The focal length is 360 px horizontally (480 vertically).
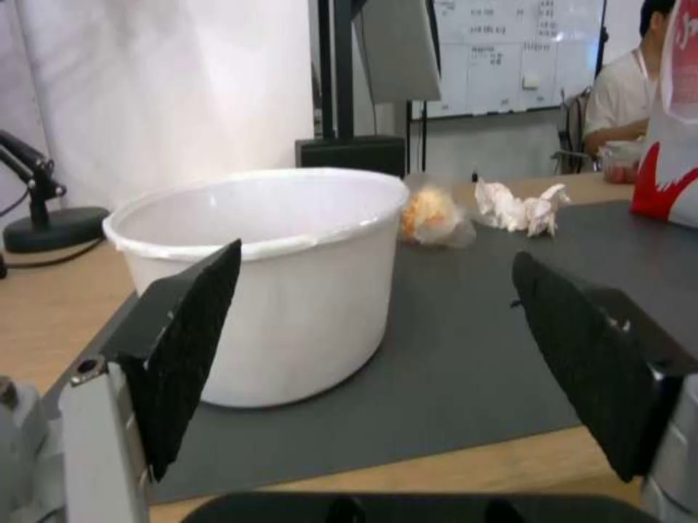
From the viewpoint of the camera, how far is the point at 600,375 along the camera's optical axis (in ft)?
0.28

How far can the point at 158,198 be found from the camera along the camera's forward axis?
31.0 cm

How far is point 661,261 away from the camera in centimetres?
39.6

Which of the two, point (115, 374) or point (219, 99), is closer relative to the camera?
point (115, 374)

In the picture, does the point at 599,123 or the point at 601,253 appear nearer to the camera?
the point at 601,253

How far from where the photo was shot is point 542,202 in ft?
1.52

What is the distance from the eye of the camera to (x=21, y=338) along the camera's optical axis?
31.9 cm

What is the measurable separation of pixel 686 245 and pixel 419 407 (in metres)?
0.43

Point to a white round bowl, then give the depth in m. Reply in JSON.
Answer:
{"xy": [291, 269], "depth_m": 0.190}

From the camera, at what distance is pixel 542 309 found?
0.349ft

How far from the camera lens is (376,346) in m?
0.27

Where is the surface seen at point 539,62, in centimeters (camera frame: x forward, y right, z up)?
(292.2, 160.0, 125.8)

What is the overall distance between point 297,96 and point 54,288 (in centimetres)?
50.5

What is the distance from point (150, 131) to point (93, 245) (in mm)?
269

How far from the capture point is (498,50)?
9.316 feet

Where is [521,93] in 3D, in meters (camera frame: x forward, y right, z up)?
(2.945, 1.456, 1.073)

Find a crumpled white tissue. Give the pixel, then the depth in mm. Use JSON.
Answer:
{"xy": [518, 207], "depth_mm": 505}

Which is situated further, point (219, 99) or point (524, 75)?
point (524, 75)

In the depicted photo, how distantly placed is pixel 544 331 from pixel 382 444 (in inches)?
4.98
